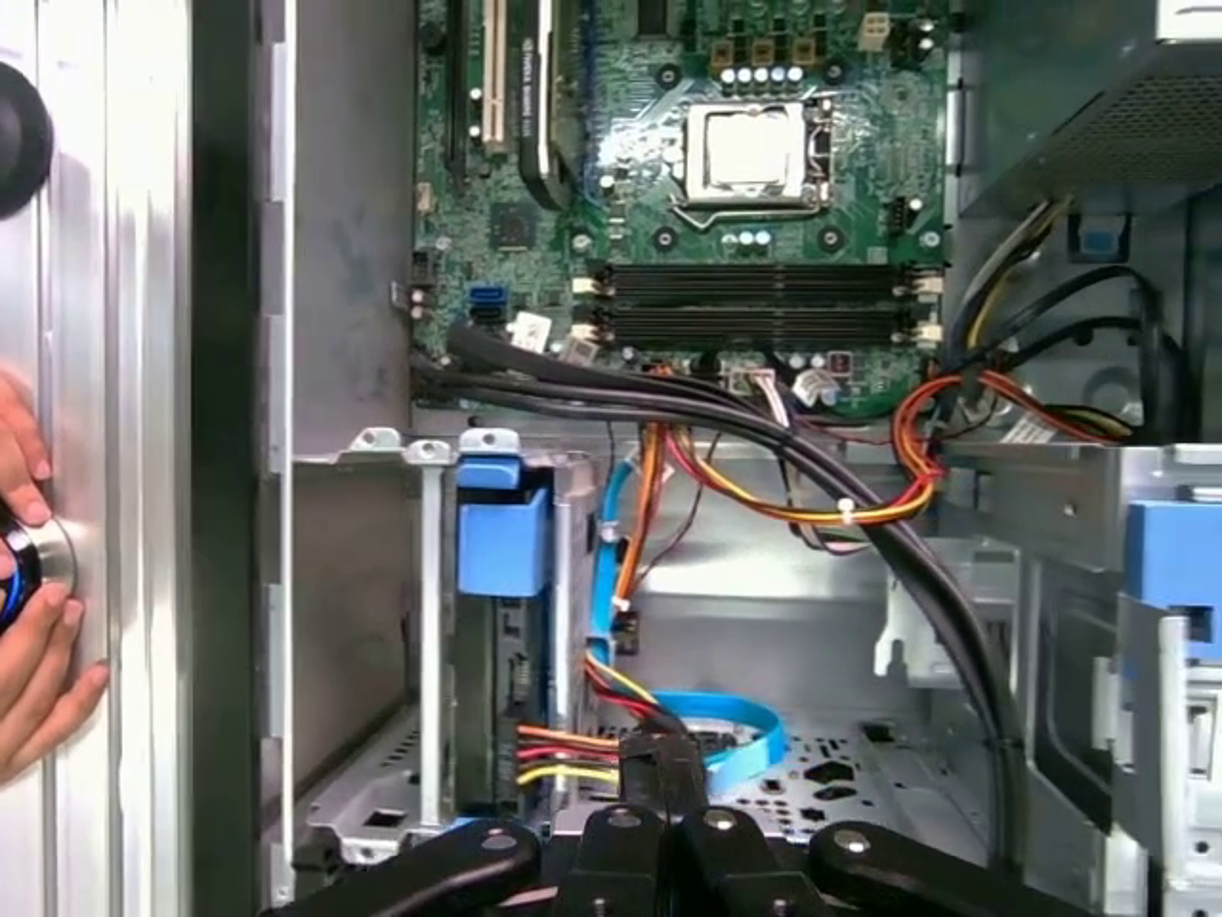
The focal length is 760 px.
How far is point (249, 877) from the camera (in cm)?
21.6
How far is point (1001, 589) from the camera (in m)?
0.293
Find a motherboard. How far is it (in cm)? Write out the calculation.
Location: (694, 186)
Edges: (417, 195), (942, 209)
Span in pixels = sqrt((942 - 417)^2 + (209 - 195)^2) = 525 px
True span ≈ 24.5 cm
Depth = focal length * true span / span in pixels = 760 * 24.5 / 525 = 35.5 cm
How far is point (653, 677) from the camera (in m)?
0.379
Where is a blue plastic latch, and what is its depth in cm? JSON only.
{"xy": [1173, 539], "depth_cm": 18.7}
